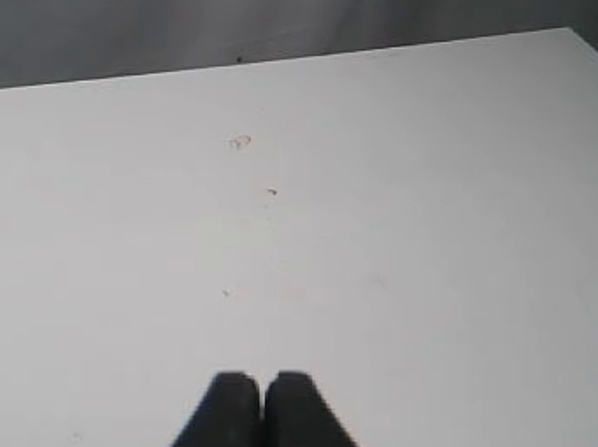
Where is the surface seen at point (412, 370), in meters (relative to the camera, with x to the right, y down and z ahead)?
(0.050, 0.065, 0.384)

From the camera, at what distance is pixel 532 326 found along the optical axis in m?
0.41

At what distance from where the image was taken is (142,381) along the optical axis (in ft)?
1.26

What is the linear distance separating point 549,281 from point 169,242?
200mm

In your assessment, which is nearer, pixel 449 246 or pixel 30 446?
pixel 30 446

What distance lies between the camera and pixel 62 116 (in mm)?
615

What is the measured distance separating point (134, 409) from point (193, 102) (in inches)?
12.09

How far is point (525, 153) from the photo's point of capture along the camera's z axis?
54.2cm

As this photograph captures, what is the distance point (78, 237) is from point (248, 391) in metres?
0.39

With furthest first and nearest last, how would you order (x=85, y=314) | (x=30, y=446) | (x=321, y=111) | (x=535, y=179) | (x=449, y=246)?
(x=321, y=111) > (x=535, y=179) > (x=449, y=246) > (x=85, y=314) > (x=30, y=446)

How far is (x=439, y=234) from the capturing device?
47.3 centimetres

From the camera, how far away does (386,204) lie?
1.641 ft

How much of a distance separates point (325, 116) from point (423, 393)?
271 mm

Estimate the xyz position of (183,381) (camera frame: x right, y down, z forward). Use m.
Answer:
(-0.052, 0.071, 0.383)

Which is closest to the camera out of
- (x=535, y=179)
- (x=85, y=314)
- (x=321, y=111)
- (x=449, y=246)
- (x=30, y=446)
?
(x=30, y=446)

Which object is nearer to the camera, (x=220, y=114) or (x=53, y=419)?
(x=53, y=419)

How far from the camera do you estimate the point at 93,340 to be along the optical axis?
40.8 centimetres

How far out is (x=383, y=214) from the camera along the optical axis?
49.0 centimetres

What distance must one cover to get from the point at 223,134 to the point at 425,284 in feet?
0.68

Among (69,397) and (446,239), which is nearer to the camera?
(69,397)

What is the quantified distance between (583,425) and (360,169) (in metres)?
0.23

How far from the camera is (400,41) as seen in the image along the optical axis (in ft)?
3.39

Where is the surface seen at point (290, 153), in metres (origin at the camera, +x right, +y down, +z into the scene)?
(-0.006, -0.045, 0.555)
